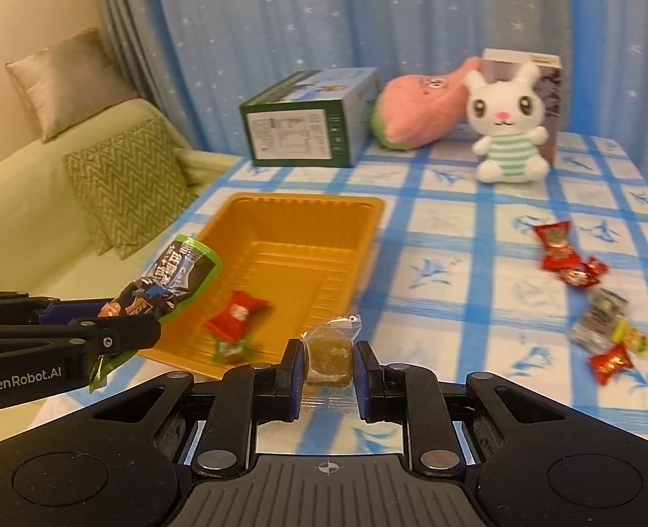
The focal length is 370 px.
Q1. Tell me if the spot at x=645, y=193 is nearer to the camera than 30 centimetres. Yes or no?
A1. no

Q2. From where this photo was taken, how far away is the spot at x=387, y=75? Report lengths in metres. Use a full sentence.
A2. The spot at x=387, y=75 sits 0.884 metres from the camera.

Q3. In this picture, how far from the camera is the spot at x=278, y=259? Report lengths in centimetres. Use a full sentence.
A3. The estimated depth of the spot at x=278, y=259 from the camera is 50.1 centimetres.

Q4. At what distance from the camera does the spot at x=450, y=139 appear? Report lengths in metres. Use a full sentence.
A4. From the lens, the spot at x=450, y=139 is about 0.696 metres away.

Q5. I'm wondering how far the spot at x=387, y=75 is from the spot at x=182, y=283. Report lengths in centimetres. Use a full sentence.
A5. distance from the spot at x=182, y=283 to the spot at x=387, y=75 is roughly 86.6 centimetres

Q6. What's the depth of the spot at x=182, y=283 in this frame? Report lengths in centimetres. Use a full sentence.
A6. The spot at x=182, y=283 is at a depth of 21.6 centimetres.

